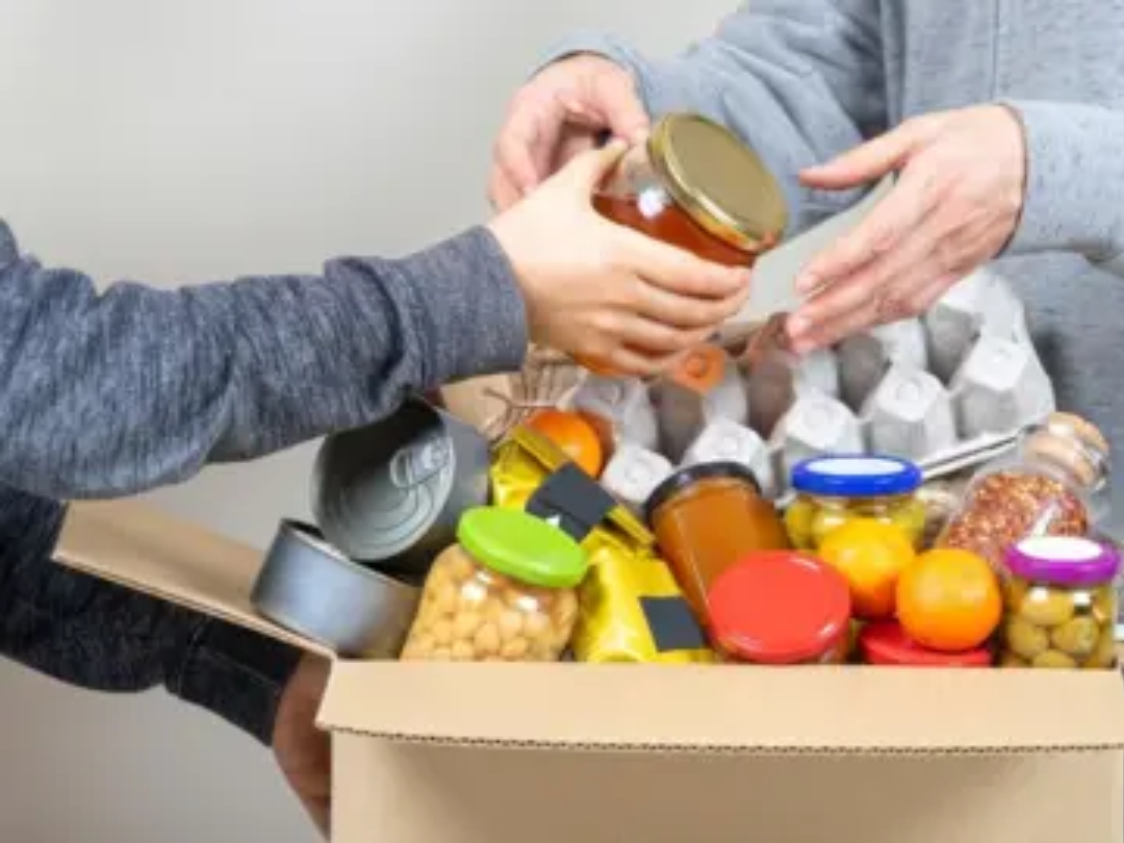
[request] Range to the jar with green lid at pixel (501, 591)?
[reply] 1.38 metres
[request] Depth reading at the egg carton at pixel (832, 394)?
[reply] 1.64 metres
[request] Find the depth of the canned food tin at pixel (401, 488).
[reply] 1.47 metres
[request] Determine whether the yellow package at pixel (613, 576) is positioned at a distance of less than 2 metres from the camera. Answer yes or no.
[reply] yes
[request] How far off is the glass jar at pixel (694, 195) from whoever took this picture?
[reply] 1.43 metres
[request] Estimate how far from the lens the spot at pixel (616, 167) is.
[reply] 1.50 metres
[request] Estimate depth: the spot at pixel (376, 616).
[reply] 1.41 metres
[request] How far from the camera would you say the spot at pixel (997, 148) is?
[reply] 1.50 metres
